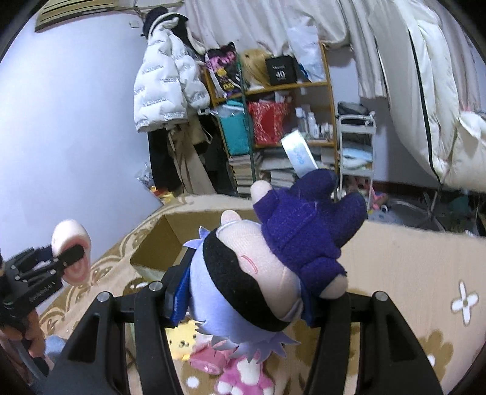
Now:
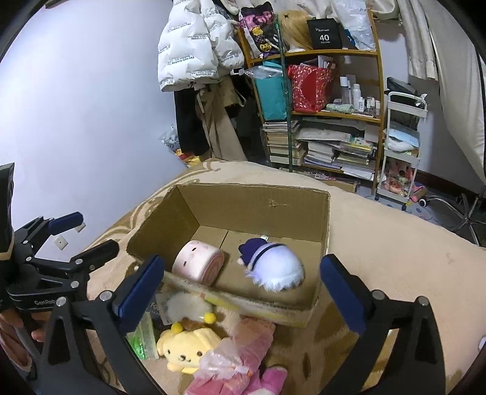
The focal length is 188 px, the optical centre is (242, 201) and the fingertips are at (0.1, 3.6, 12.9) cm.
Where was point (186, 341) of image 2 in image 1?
[184, 328]
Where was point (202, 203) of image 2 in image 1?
[184, 228]
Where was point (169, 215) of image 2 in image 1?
[159, 239]
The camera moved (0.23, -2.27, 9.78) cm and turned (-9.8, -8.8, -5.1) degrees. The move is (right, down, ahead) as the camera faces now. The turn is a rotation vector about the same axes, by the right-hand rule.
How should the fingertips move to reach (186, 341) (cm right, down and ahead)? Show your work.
Same point in image 1: (184, 328)
Lens distortion: too large to triangulate
Depth by eye ~ 17.3 cm
Right of the camera ~ -6.8 cm
Down from the camera ~ 17.0 cm
Offset = (right, down, depth) - fingertips = (-6.8, 17.0, 17.3) - (0.1, 3.6, 12.9) = (-6.9, 13.4, 4.4) cm
If I closed now, would that point be between the fingertips? no
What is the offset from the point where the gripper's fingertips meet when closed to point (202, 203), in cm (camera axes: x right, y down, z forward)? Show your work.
Same point in image 1: (184, 228)
Lens distortion: too large to triangulate
Depth by eye ~ 31.4 cm
Right of the camera = (x - centre x) * depth / focal length = (202 - 242) * 31.4 / 188 = -6.7 cm
Down from the camera = (y - centre y) * depth / focal length = (203 - 201) * 31.4 / 188 = 0.3 cm
Offset = (right, down, depth) - fingertips = (-6.7, 0.3, 31.4) - (0.1, 3.6, 12.9) = (-6.8, -3.3, 18.5) cm
If I closed now, would that point be between the fingertips? no
